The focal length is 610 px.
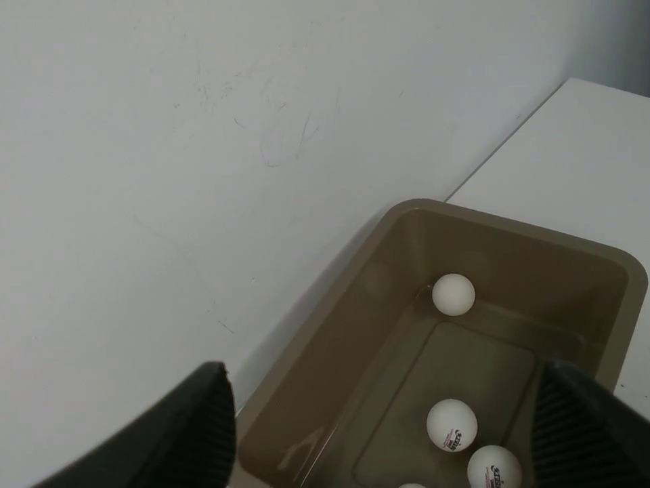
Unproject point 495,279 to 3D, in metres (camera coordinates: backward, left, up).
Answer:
(-0.565, -0.160, -0.034)

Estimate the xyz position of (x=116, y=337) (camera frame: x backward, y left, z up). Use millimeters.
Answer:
(-420, 139, -63)

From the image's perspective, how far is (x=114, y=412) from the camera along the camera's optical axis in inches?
17.57

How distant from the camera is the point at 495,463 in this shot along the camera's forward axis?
43.5 cm

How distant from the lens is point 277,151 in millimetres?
469

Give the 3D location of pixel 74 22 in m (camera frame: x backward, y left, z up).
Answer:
(-0.320, 0.125, 0.111)

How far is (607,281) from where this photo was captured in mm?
491

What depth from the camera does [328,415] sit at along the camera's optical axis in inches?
20.57

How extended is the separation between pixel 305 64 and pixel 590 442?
1.323ft

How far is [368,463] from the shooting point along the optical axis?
0.498 metres

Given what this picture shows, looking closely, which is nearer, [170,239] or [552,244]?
[170,239]

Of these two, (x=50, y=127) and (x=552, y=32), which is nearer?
(x=50, y=127)

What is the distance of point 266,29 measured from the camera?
1.364 ft

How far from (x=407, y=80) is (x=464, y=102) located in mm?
117

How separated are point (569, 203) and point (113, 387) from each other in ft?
1.599

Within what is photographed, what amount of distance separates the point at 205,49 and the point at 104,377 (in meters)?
0.227

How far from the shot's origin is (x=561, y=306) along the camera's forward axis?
21.11 inches

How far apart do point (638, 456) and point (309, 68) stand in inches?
16.38

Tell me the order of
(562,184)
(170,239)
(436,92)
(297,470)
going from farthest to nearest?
(562,184), (436,92), (297,470), (170,239)

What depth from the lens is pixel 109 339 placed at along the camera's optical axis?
1.366 feet

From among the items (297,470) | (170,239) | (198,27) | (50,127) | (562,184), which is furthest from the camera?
(562,184)

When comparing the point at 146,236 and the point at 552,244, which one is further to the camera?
the point at 552,244

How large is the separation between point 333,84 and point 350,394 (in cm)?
26.6
